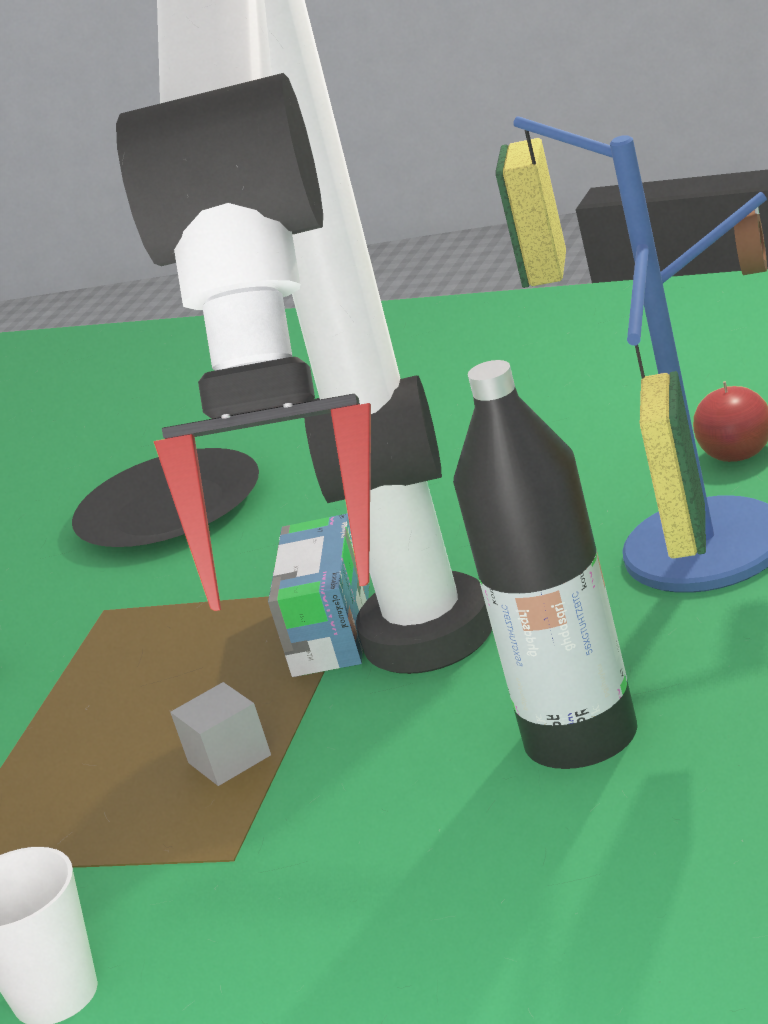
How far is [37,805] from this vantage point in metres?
1.717

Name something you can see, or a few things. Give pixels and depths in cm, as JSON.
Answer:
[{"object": "cup", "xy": [43, 940], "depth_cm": 143.3}]

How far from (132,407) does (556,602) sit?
984 mm

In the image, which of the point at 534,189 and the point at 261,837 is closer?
the point at 261,837

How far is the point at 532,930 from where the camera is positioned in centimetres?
143.1

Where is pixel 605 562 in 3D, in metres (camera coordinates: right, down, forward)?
(0.190, 0.043, 1.832)

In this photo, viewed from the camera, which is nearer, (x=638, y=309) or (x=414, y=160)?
(x=638, y=309)

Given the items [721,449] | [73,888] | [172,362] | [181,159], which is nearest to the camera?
[181,159]

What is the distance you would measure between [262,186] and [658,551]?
2.502 feet

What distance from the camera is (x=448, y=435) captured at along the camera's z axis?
2128mm

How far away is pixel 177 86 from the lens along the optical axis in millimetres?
1184

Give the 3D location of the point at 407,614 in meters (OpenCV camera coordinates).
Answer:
(0.019, 0.084, 1.748)

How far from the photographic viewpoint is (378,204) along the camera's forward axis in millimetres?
5307

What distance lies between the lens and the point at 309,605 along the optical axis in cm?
175.7

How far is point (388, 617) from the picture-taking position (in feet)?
5.781

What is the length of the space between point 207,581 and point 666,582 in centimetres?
69.2

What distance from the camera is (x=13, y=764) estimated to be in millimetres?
1782

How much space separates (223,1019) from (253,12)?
0.660 meters
